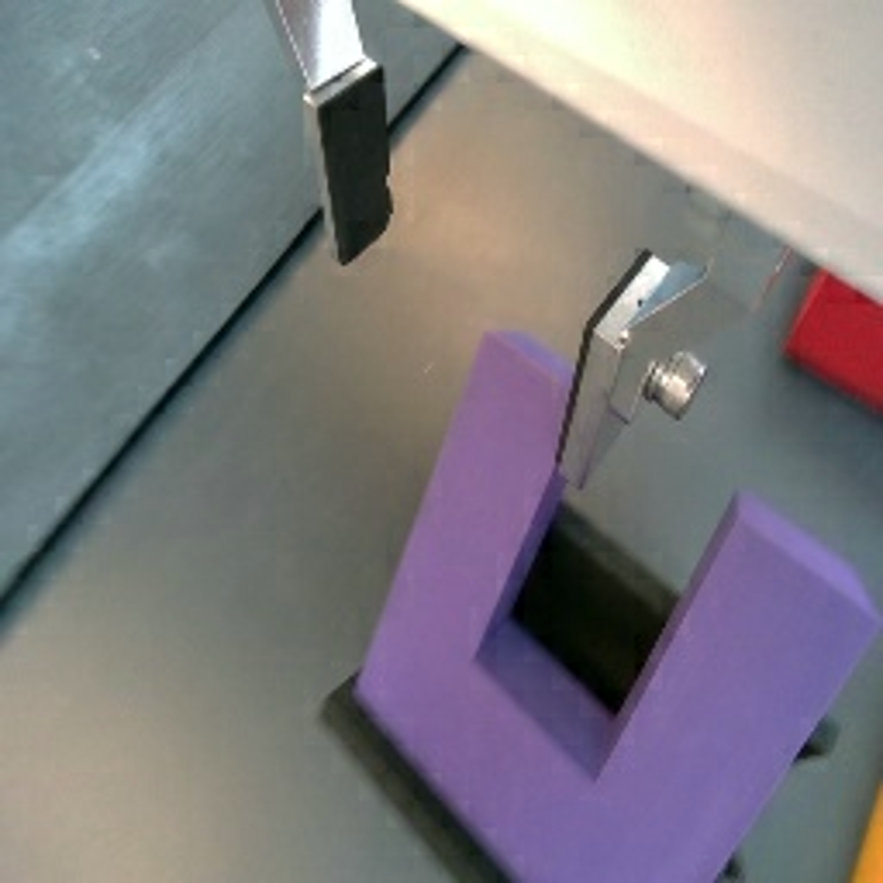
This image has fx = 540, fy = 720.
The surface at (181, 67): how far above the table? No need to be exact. around 6cm
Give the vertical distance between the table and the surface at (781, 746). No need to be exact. around 8cm
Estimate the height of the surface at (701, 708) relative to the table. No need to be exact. around 7cm
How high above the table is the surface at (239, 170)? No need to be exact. around 3cm
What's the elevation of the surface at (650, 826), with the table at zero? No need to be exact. around 6cm
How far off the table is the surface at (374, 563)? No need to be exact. around 0cm
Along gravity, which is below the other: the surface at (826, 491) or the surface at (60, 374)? the surface at (826, 491)
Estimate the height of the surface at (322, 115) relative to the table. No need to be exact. around 13cm
